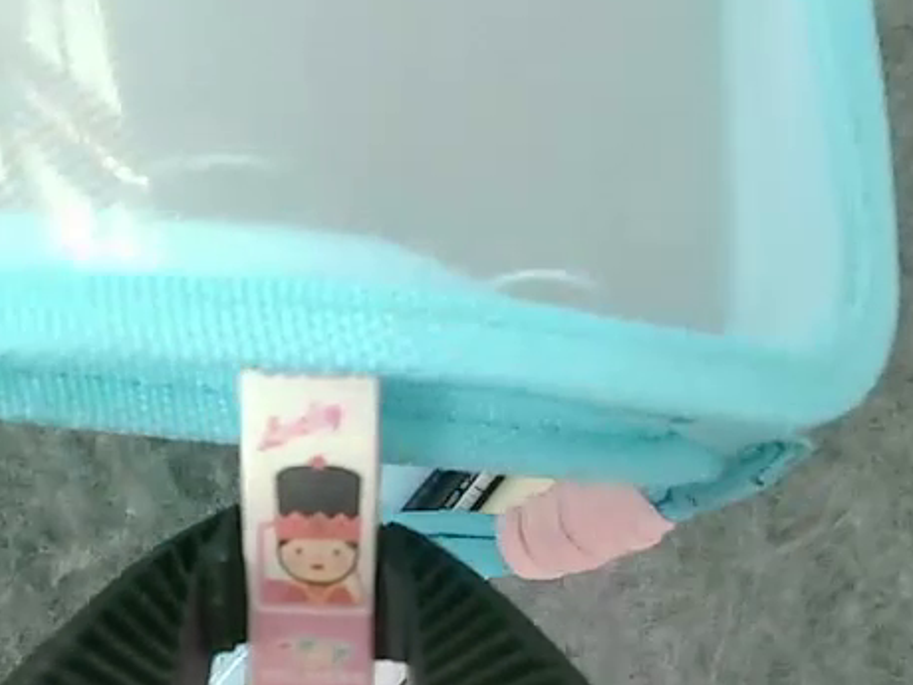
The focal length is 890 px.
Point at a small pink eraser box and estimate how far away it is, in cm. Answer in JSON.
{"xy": [308, 451], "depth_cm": 10.7}
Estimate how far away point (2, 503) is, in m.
0.216
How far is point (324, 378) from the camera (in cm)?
10.6
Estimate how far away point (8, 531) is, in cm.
21.8
